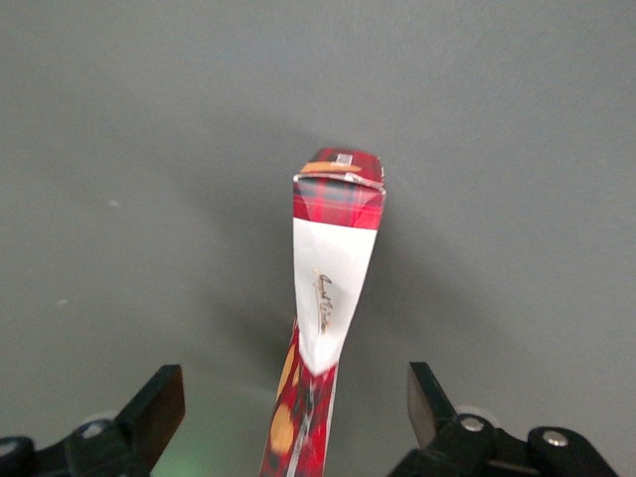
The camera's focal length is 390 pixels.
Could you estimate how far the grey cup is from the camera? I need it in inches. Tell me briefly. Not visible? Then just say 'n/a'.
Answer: n/a
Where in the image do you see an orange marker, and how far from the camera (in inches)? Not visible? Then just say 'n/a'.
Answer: n/a
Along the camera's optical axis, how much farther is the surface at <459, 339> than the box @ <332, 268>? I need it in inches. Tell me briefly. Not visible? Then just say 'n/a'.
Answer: 4.7 inches behind.
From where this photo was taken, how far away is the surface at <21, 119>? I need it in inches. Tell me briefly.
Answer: The camera is 11.4 inches from the surface at <21, 119>.
